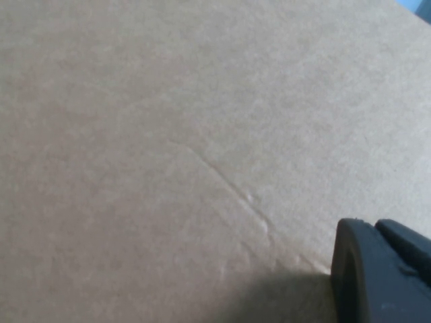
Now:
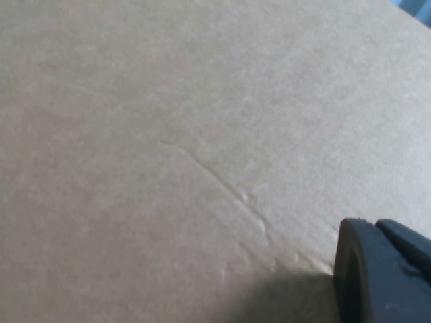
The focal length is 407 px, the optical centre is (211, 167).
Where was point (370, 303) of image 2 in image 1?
on the gripper
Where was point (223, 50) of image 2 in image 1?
[237, 54]
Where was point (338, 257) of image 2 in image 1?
on the gripper
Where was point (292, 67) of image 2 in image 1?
[305, 73]
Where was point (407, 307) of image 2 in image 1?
on the gripper
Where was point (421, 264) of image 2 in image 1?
on the gripper
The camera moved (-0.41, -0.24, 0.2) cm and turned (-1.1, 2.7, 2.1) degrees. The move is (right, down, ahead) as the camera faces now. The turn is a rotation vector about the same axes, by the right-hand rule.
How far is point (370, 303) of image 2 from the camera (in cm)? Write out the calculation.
In image 1: it moves with the camera, so can't triangulate
Depth: about 7.4 cm
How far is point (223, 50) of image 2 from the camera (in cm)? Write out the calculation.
In image 1: (237, 54)
Lens distortion: small
Without the rotation = (237, 54) rotated by (1.1, -2.7, -2.1) degrees = (214, 45)
Shift in x = 214 - 223 = -9 px, too small to triangulate
Depth: about 16.8 cm
